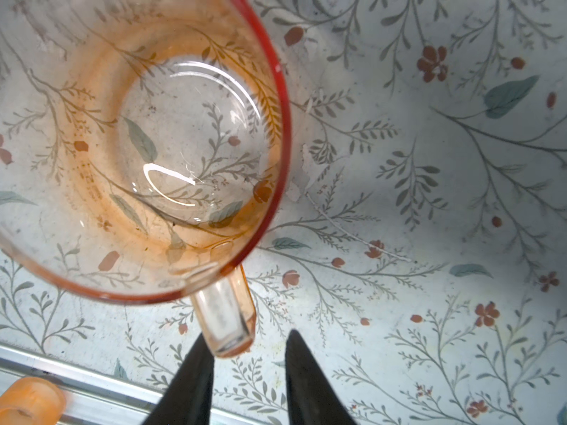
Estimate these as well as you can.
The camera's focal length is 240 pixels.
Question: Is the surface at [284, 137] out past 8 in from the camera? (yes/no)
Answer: No

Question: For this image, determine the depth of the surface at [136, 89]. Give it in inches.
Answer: Approximately 4.6 in.

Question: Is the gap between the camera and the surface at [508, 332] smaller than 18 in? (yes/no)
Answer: Yes

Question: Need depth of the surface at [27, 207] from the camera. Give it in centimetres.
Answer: It's 12.0 cm away.

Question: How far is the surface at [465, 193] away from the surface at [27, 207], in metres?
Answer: The distance is about 0.266 m.

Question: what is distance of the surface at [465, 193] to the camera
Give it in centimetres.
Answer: Depth: 16.6 cm.

